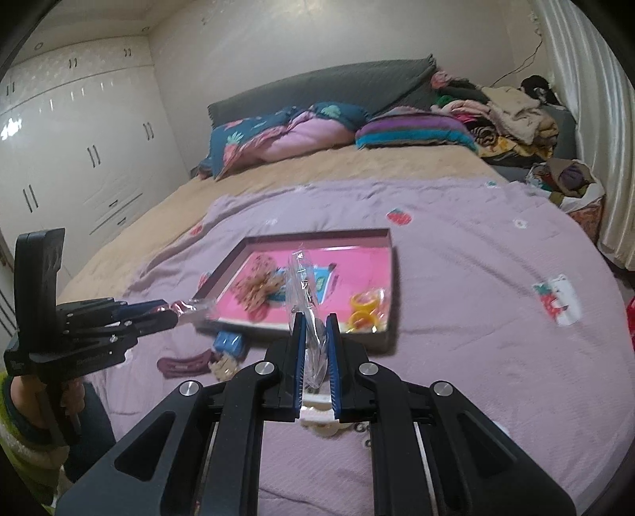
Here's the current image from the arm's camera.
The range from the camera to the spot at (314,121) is 1.25m.
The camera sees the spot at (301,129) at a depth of 1.27m.
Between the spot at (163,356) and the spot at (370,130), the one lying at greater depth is the spot at (370,130).
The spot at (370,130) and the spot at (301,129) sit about 0.41m from each other.
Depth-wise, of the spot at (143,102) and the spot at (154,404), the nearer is the spot at (154,404).
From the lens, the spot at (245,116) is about 1.95m away.
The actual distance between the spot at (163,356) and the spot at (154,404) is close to 0.09m.
